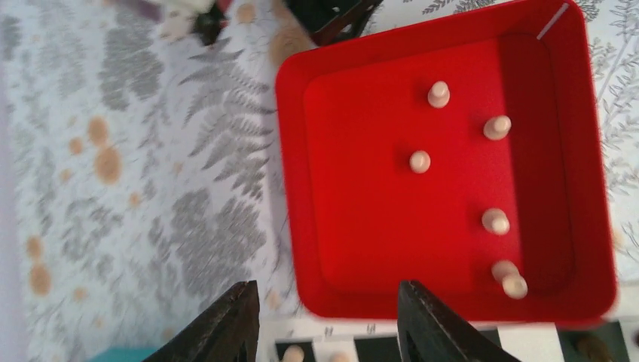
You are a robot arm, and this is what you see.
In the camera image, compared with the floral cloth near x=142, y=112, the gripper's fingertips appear lower.
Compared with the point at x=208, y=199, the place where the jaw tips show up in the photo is lower.
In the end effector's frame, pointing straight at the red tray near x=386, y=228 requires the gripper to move down.
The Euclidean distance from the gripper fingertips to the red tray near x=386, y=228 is 17.3 centimetres.
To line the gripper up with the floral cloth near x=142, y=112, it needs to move 19.2 centimetres to the left.
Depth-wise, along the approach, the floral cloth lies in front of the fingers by 26.3 centimetres.
